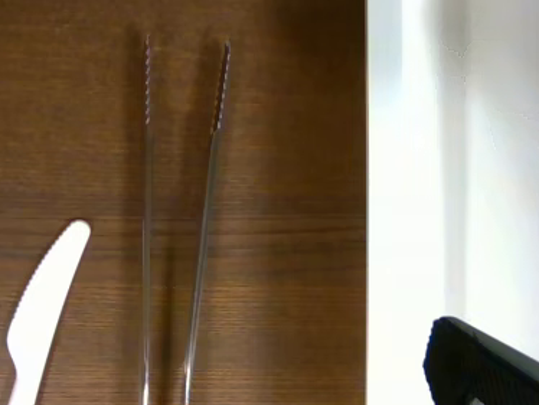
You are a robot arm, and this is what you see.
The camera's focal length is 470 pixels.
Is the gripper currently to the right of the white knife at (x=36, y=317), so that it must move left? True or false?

true

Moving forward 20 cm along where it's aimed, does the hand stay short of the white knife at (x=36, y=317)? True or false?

false

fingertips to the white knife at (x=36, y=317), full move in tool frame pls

8.7 cm left, then 9.5 cm down, then 11.1 cm forward

